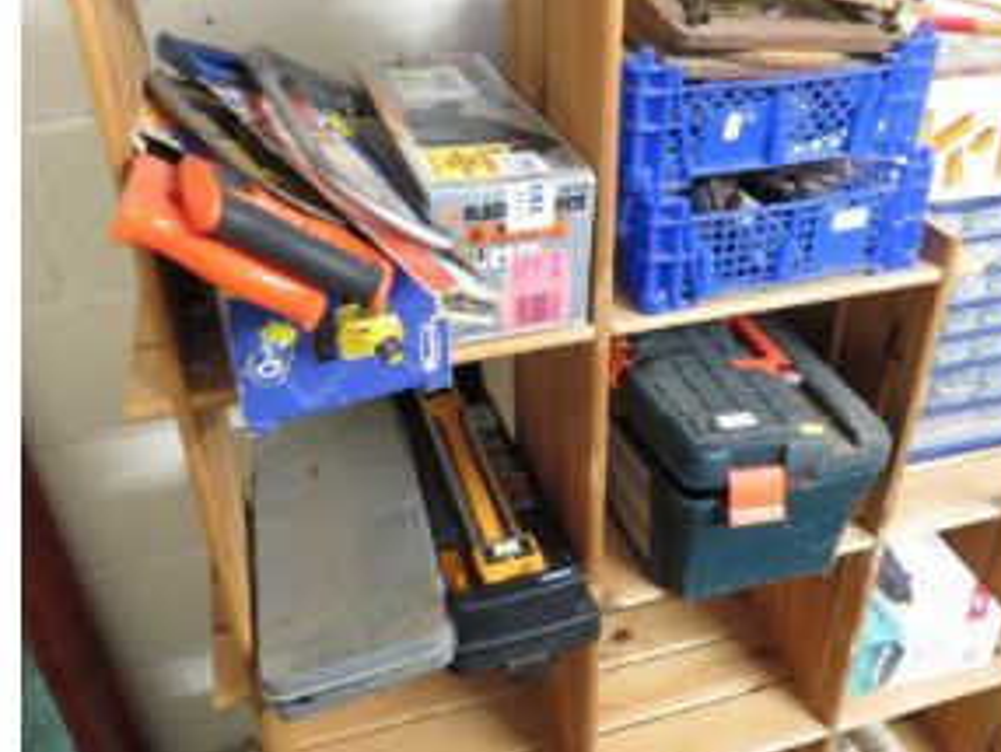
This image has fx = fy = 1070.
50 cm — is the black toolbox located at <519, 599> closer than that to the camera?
No
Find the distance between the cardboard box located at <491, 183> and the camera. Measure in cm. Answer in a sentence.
The camera sees the cardboard box located at <491, 183> at a depth of 107.1 cm.
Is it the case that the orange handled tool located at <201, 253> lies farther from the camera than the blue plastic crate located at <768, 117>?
No
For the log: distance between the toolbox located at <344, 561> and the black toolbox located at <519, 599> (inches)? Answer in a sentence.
Measured in 3D, the distance from the toolbox located at <344, 561> to the black toolbox located at <519, 599> is 8.7 in.
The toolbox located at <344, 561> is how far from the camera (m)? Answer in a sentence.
The estimated depth of the toolbox located at <344, 561> from the camera is 1.302 m.
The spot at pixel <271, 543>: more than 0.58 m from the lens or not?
Yes
